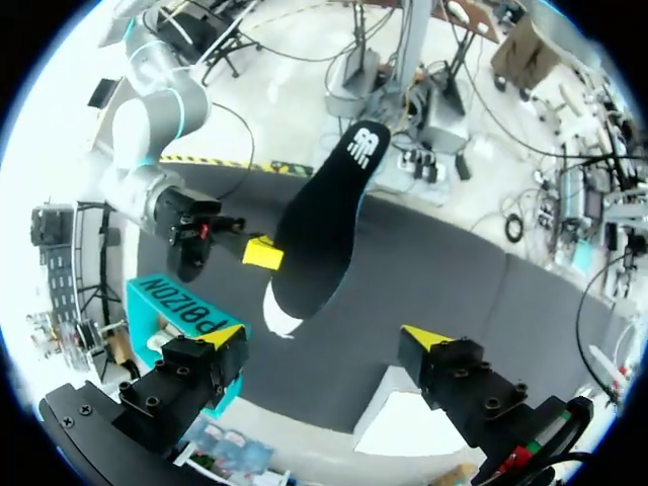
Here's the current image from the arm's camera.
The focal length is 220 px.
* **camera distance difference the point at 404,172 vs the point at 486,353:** 24.1 in
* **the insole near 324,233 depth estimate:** 8.9 in
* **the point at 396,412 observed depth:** 14.7 in
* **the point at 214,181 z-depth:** 21.0 in
